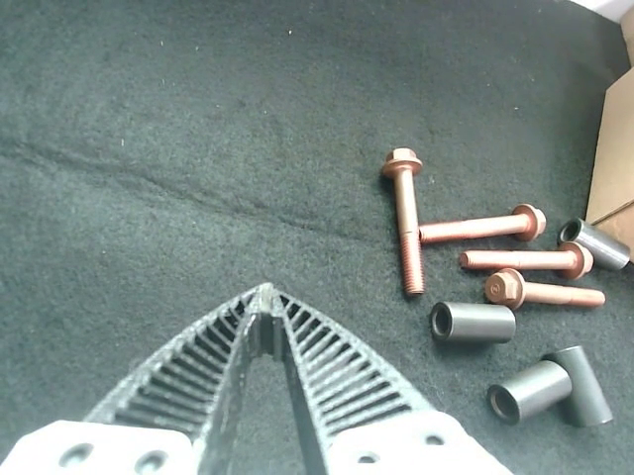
Checking pixel (452, 245) against pixel (145, 345), the farther from the camera turns out to be pixel (452, 245).
Of pixel (184, 316) and pixel (630, 420), the one farther from the camera is pixel (630, 420).
Measured point to point, pixel (99, 391) and pixel (145, 345) are 21 millimeters apart.
Given pixel (99, 391) and pixel (267, 188), the farther one from the lens is pixel (267, 188).
From where the picture was taken, pixel (571, 273) is about 248 millimeters away.
